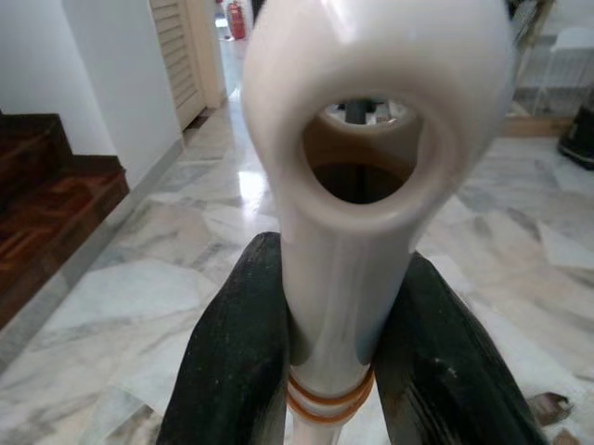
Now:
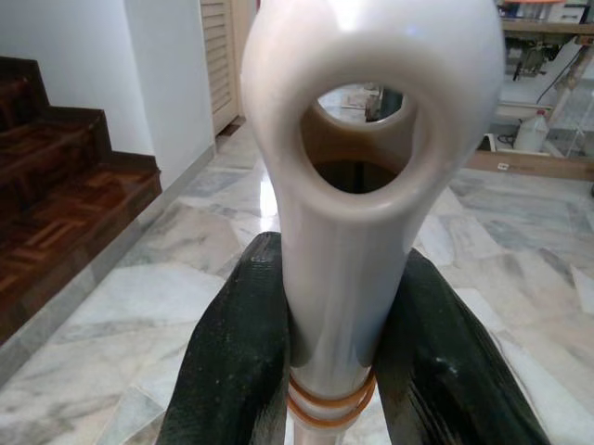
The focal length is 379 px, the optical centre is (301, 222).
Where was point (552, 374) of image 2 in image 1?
[519, 326]
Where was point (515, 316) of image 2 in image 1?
[484, 276]
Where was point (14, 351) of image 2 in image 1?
out of view
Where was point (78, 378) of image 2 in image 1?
[56, 382]
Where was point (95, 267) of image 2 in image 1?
[66, 272]
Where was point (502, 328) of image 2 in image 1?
[472, 290]
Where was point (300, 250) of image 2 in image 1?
moved
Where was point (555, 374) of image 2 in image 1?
[522, 326]
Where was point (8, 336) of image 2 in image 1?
out of view
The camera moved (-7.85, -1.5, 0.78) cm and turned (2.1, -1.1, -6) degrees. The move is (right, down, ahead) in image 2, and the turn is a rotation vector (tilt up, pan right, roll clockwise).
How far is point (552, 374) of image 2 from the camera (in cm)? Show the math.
Same point in image 1: (519, 326)
Lens distortion: small
Corrected for the turn = (519, 326) rotated by (-2.1, 1.1, 6) degrees = (518, 366)
Disparity in x = 518 - 552 = -34 px
Pixels from centre = 518 - 301 = 217 px
Depth = (focal length * move right - pixels from centre * move ahead) / disparity = (379 * (-7.85) - 217 * 0.78) / (-34) = (-2975.15 - 169.26) / (-34) = -3144.41 / (-34) = 92.5 cm
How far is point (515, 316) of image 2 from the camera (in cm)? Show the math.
Same point in image 1: (484, 276)
Lens distortion: small
Corrected for the turn = (484, 276) rotated by (-2.1, 1.1, 6) degrees = (487, 310)
Disparity in x = 487 - 515 = -28 px
Pixels from centre = 487 - 301 = 186 px
Depth = (focal length * move right - pixels from centre * move ahead) / disparity = (379 * (-7.85) - 186 * 0.78) / (-28) = (-2975.15 - 145.08) / (-28) = -3120.23 / (-28) = 111.4 cm
